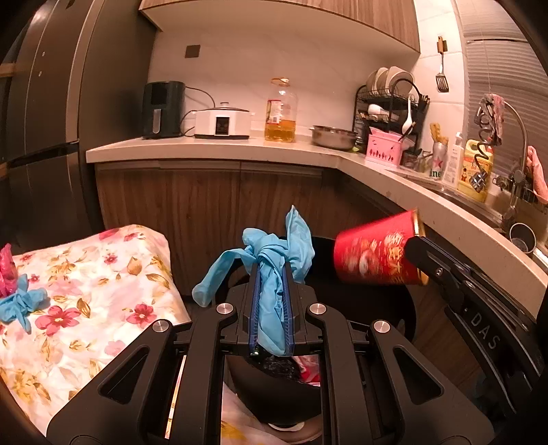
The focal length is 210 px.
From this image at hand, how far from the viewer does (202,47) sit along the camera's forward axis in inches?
35.35

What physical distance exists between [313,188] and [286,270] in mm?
688

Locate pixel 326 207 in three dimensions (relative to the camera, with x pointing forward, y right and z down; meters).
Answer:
(0.802, 0.215, -0.039)

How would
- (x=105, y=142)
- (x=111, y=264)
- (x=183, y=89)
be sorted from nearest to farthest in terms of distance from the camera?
(x=111, y=264) < (x=105, y=142) < (x=183, y=89)

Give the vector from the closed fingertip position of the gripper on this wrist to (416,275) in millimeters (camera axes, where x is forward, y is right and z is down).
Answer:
(0, 114, 10)

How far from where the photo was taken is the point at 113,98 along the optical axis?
0.64m

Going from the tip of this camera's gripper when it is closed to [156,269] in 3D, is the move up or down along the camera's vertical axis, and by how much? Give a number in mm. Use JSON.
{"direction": "down", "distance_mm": 52}

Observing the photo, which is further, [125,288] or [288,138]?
[288,138]

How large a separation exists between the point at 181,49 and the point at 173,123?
56.8 cm

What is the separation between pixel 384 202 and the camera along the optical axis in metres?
0.48

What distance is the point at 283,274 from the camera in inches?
4.33

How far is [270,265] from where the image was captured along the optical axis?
4.63 inches

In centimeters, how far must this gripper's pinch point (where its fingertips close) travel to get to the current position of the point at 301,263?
2.0

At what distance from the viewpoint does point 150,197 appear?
0.70 m

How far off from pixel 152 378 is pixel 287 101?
1.10m

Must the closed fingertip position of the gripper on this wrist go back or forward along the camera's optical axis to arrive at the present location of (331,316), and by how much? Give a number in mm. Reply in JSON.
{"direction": "back", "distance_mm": 57}

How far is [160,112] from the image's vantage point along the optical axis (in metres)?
0.81

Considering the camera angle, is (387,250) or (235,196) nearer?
(387,250)

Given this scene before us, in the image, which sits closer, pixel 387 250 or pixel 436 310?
pixel 387 250

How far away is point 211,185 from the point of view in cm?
71.5

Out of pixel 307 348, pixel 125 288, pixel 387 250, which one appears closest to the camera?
pixel 307 348

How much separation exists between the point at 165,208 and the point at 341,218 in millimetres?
658

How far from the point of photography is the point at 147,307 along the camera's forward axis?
23.2 centimetres

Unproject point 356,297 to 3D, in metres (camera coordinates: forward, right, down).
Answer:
(0.288, 0.131, 0.123)

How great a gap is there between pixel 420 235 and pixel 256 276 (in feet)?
0.41

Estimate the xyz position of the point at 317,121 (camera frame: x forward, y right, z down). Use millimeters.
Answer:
(1190, 286, -604)

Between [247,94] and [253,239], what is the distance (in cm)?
120.1
